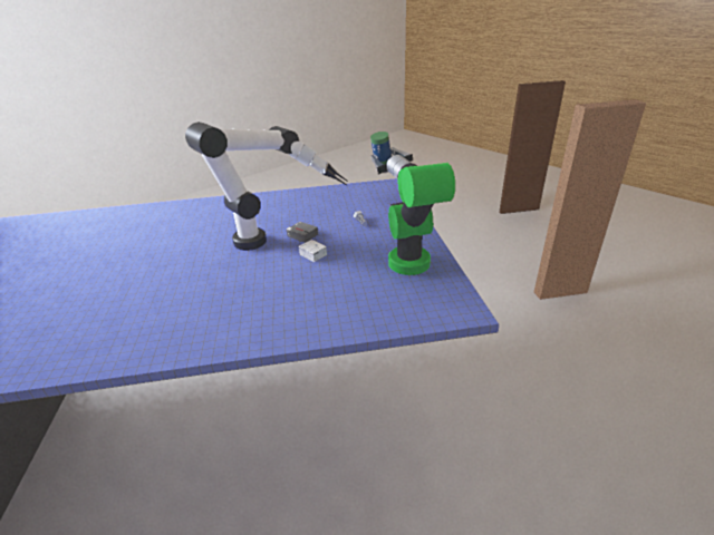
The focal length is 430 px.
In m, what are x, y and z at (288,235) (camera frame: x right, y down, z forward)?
(-0.234, -0.109, 1.470)

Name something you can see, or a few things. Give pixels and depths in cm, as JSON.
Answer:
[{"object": "bottle", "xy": [382, 146], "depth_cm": 136.2}, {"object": "box", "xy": [312, 251], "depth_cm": 132.5}]

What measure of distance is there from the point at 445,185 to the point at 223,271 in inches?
28.18

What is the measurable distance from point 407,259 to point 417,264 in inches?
1.35

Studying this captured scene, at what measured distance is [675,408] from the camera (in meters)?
1.908

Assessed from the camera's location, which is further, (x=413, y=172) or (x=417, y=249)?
(x=417, y=249)

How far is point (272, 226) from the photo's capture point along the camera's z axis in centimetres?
154.4

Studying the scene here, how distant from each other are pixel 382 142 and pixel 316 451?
1.277 m

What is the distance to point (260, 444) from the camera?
72.68 inches

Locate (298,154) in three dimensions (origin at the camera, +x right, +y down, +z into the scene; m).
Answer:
(-0.211, -0.408, 1.552)

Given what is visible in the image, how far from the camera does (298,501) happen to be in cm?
163.3

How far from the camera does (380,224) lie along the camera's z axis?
1523 mm

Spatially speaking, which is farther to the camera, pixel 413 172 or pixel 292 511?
pixel 292 511

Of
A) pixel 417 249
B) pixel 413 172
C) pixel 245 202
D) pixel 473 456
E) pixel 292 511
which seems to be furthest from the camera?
pixel 473 456

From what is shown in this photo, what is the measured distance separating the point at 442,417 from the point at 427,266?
3.147ft

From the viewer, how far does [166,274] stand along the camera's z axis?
1307 millimetres

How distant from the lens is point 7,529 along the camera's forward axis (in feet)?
5.213

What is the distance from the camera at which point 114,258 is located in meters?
1.405
